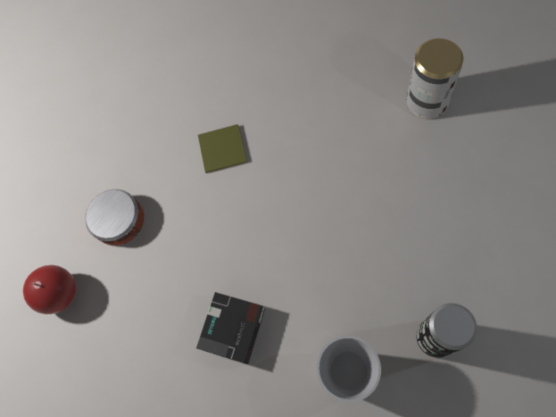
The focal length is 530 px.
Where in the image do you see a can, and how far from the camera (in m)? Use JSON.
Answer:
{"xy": [114, 217], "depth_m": 0.814}

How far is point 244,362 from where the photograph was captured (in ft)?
2.381

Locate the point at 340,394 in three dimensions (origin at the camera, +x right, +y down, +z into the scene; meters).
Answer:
(0.079, 0.235, 0.674)

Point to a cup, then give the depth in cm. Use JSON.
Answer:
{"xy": [348, 369], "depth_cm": 72.8}

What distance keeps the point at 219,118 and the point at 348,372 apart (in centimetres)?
45.2

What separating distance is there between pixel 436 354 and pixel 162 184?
1.591 ft

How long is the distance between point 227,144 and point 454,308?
439mm

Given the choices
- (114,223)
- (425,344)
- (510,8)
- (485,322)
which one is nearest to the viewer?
(425,344)

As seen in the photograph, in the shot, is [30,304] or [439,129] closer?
[30,304]

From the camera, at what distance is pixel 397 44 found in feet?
2.934

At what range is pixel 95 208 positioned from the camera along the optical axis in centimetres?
82.3

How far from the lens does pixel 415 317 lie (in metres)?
0.744

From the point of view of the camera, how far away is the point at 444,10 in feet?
2.969

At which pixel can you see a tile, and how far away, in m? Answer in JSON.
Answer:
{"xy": [221, 148], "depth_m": 0.862}

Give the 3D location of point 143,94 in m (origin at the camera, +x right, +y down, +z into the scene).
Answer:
(-0.234, -0.198, 0.925)

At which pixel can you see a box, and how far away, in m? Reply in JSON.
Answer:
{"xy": [231, 328], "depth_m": 0.742}

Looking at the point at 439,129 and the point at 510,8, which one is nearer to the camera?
the point at 439,129

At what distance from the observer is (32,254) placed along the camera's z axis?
85.0cm

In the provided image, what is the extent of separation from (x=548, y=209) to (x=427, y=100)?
0.236 metres

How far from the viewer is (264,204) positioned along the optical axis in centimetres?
82.8

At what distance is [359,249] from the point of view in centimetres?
78.6
